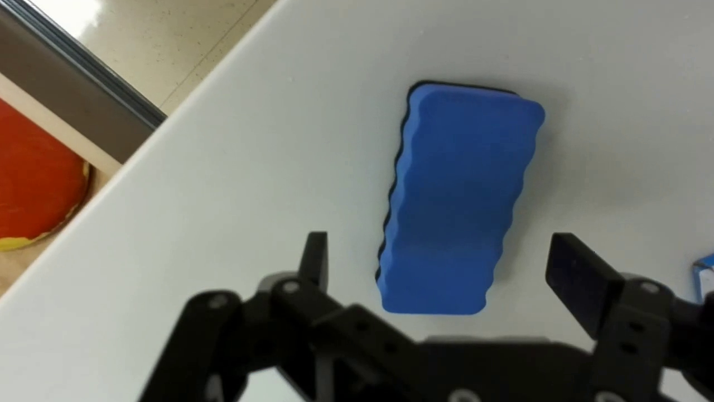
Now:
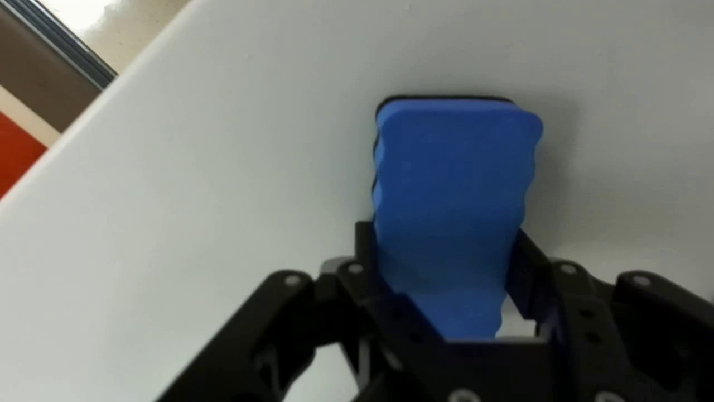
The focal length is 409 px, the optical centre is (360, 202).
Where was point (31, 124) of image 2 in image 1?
[80, 147]
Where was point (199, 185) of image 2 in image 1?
[248, 191]
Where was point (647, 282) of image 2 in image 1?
on the gripper
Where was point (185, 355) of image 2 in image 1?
hidden
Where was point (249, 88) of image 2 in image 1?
[290, 107]
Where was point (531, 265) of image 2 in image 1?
on the gripper
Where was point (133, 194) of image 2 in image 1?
[191, 202]
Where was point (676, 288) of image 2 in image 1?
on the gripper
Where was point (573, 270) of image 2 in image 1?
on the gripper
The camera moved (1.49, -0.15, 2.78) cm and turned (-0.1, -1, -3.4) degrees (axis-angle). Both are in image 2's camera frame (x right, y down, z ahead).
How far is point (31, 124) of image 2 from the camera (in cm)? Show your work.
Match in image 1: (80, 147)
Lens distortion: small
With the camera's turn undone = (80, 147) rotated by (0.1, 1, 3.4) degrees = (94, 131)
Disparity in x = 94 - 31 = 63 px
Pixels from centre = 94 - 360 = -266 px
Depth = (focal length * move right - pixels from centre * move ahead) / disparity = (409 * 1.49 - (-266) * 2.78) / 63 = (609.41 - (-739.48)) / 63 = 1348.89 / 63 = 21.4 cm
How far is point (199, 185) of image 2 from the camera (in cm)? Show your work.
Match in image 1: (248, 191)
Lens distortion: small
With the camera's turn undone = (248, 191) rotated by (0.1, 1, 3.4) degrees = (256, 184)
Disparity in x = 256 - 199 = 57 px
Pixels from centre = 256 - 360 = -104 px
Depth = (focal length * move right - pixels from centre * move ahead) / disparity = (409 * 1.49 - (-104) * 2.78) / 57 = (609.41 - (-289.12)) / 57 = 898.53 / 57 = 15.8 cm
